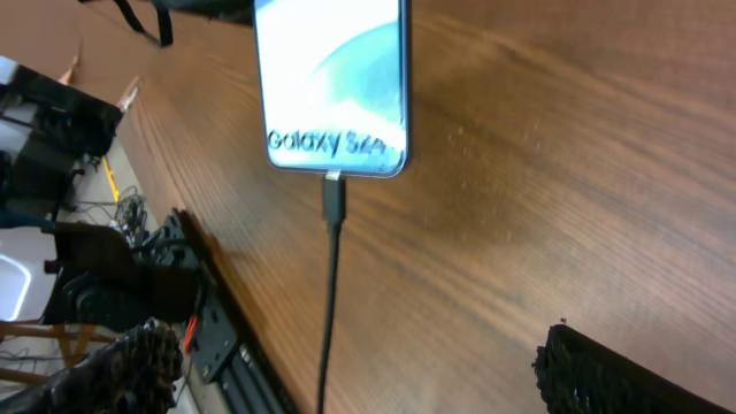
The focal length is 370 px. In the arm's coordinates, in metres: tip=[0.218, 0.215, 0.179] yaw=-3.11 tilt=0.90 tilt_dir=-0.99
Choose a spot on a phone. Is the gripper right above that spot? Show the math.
Phone: pixel (334, 41)
Going straight down, the gripper lands at: (522, 330)
Offset right in the image ≈ -0.021 m
Offset up in the image ≈ 0.108 m
Image right, in the arm's axes = (cos(yaw), sin(yaw)) = (cos(-3.11), sin(-3.11)) = (-1.000, -0.032)
Image up, in the arm's axes = (-sin(yaw), cos(yaw)) = (0.032, -1.000)
Move = offset right × image right + offset up × image up = -0.021 × (-1.000, -0.032) + 0.108 × (0.032, -1.000) = (0.024, -0.107) m
Goal = tip + move = (0.218, 0.215) + (0.024, -0.107) = (0.242, 0.108) m
Length of the move = √(0.024² + (-0.107)²) = 0.110 m
Lined up (within 0.02 m)? 0.110 ≥ 0.02, so no
